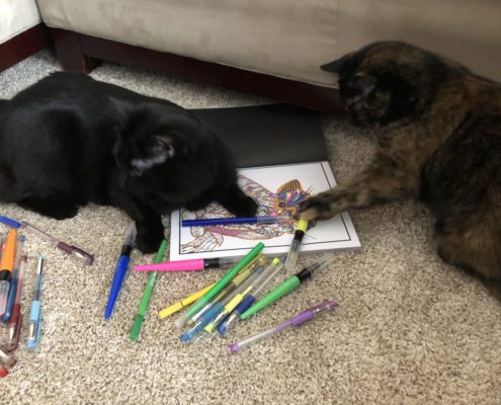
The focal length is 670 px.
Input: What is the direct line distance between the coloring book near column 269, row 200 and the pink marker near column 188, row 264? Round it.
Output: 17 cm.
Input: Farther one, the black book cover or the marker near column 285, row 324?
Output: The black book cover.
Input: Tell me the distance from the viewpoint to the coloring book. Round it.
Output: 100 cm.
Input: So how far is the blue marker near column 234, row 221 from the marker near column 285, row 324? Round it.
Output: 19 cm.
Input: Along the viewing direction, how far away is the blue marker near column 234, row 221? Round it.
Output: 96 cm.
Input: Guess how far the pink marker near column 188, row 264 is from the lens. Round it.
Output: 90 cm.
